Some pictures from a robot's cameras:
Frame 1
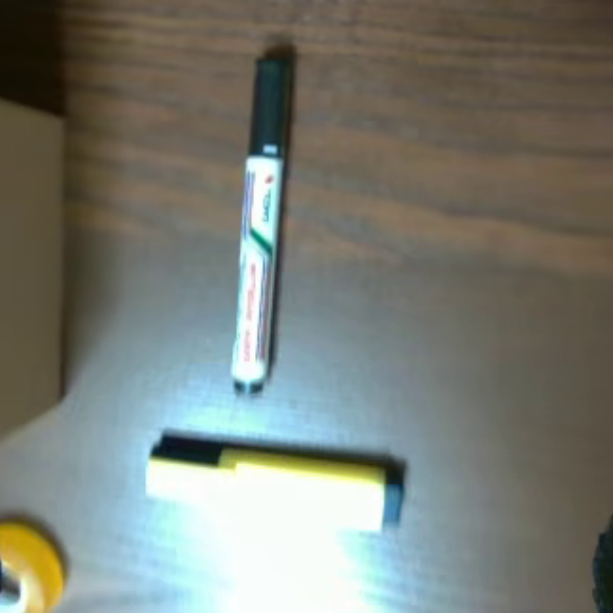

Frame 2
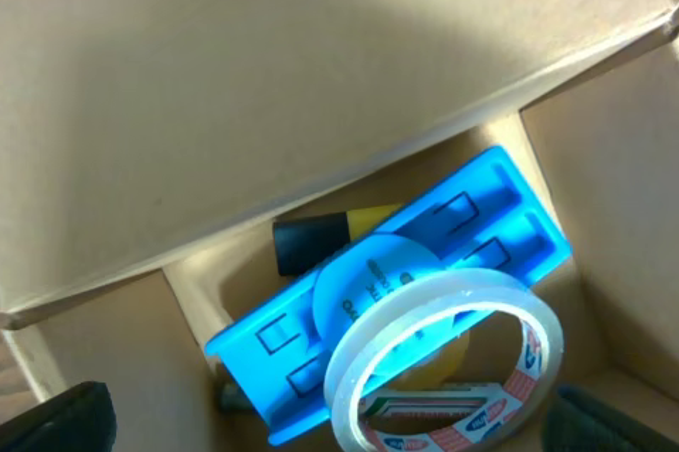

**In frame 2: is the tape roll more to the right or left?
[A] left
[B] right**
[B] right

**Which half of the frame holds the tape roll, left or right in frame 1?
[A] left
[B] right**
[A] left

